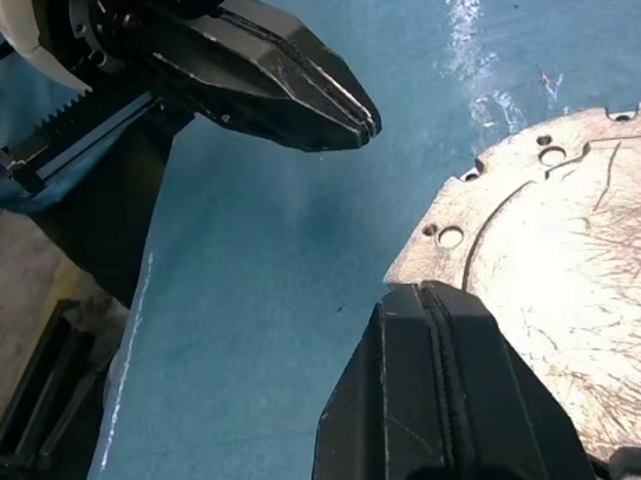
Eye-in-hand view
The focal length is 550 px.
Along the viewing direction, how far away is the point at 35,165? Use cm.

Around 16.1 cm.

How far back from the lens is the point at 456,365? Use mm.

Around 68 mm.

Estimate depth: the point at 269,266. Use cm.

About 22.1 cm from the camera.

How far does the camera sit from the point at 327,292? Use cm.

I'd say 20.1 cm.

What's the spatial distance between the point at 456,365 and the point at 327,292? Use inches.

About 5.3 in, straight-line.

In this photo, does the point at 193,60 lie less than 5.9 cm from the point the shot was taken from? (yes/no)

No.

